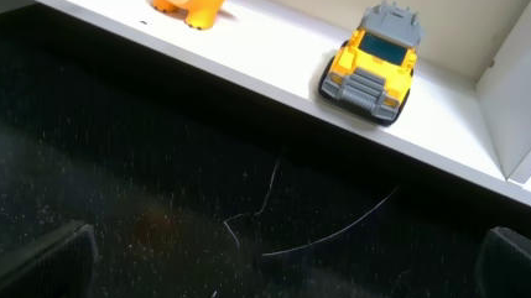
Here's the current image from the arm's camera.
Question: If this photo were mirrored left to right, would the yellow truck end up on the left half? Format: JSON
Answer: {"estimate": "yes"}

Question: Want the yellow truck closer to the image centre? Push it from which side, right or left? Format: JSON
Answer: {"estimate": "right"}

